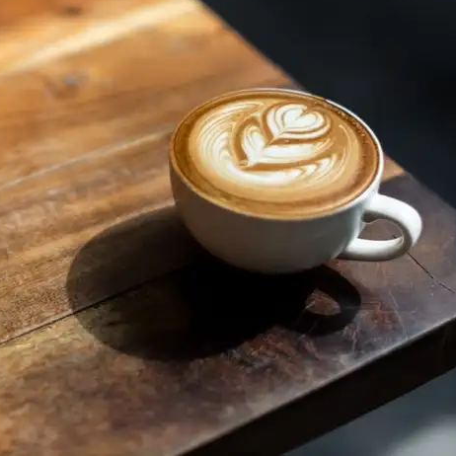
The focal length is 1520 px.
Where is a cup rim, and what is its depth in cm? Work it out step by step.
Pixel: (278, 218)
Endpoints: (168, 147), (383, 169)
Size in pixels = √((383 - 168)² + (169 - 147)²) = 216 px
Actual size ≈ 9.9 cm
Depth = focal length · actual size / size in pixels = 1520 · 9.9 / 216 = 69.7 cm
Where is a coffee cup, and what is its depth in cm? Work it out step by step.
Pixel: (282, 183)
Endpoints: (170, 145), (420, 226)
Size in pixels = √((420 - 170)² + (226 - 145)²) = 263 px
Actual size ≈ 12.3 cm
Depth = focal length · actual size / size in pixels = 1520 · 12.3 / 263 = 71.1 cm
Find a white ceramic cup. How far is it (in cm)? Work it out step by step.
Pixel: (292, 231)
Endpoints: (186, 225), (420, 227)
Size in pixels = √((420 - 186)² + (227 - 225)²) = 234 px
Actual size ≈ 10.9 cm
Depth = focal length · actual size / size in pixels = 1520 · 10.9 / 234 = 70.8 cm
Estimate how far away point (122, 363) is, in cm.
69.7
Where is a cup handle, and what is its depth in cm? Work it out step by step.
Pixel: (389, 245)
Endpoints: (343, 260), (412, 207)
Size in pixels = √((412 - 343)² + (260 - 207)²) = 87 px
Actual size ≈ 4.0 cm
Depth = focal length · actual size / size in pixels = 1520 · 4.0 / 87 = 69.9 cm
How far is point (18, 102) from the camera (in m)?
0.85
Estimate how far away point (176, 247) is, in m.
0.75
